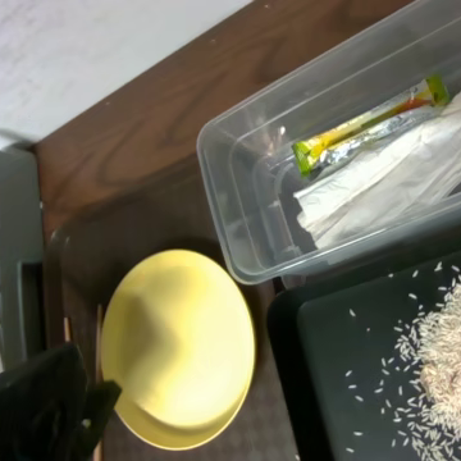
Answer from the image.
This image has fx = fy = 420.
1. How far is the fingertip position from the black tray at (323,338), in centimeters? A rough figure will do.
Around 27 centimeters, I'd say.
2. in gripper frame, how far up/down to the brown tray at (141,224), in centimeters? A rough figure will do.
The gripper's vertical error to the brown tray at (141,224), expressed in its own frame, is 12 centimeters down.
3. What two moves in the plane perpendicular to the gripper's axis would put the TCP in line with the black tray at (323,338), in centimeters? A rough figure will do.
It's 3 centimeters to the right and 16 centimeters down in the gripper's frame.
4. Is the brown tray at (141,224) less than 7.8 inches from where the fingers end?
no
